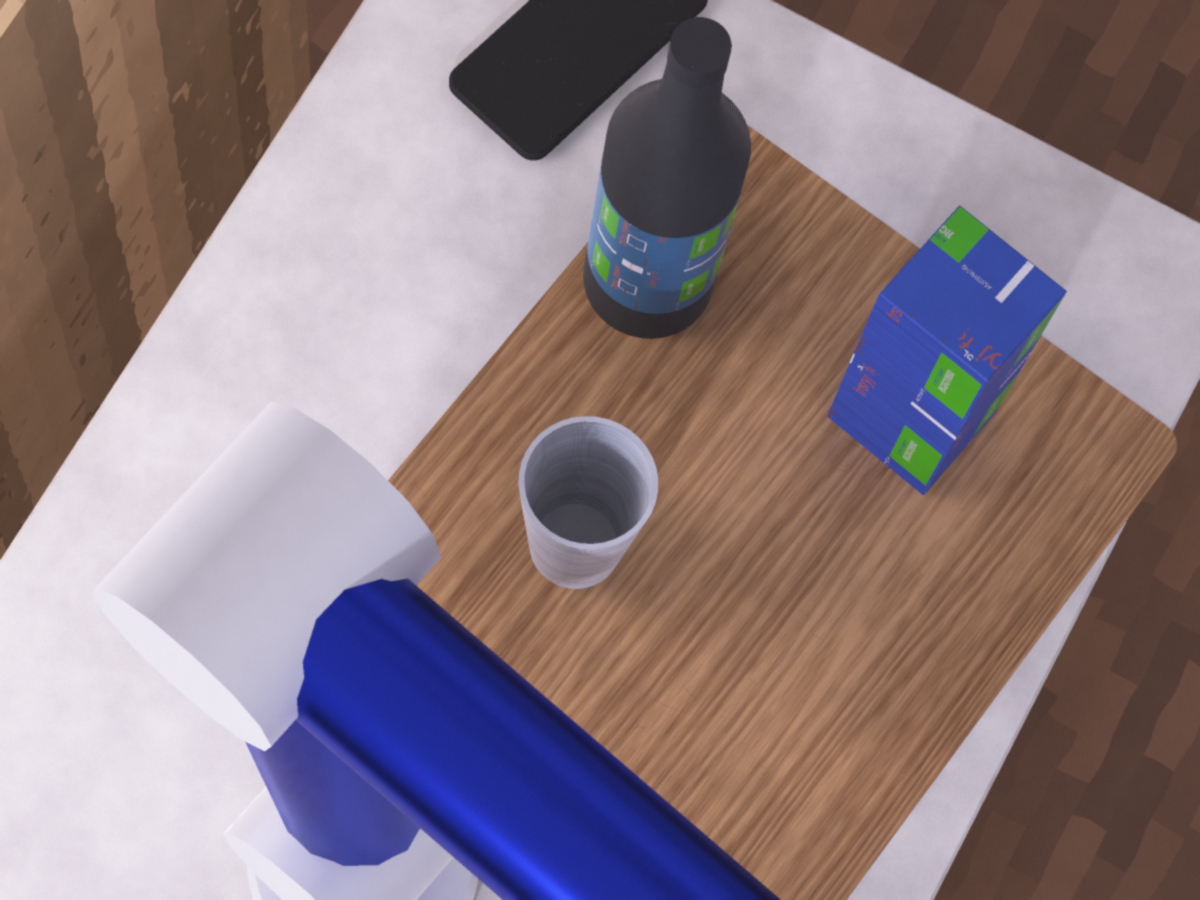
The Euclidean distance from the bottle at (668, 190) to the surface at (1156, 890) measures 0.98 m.
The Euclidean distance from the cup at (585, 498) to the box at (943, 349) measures 0.25 m.
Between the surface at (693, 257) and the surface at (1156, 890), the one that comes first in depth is the surface at (693, 257).
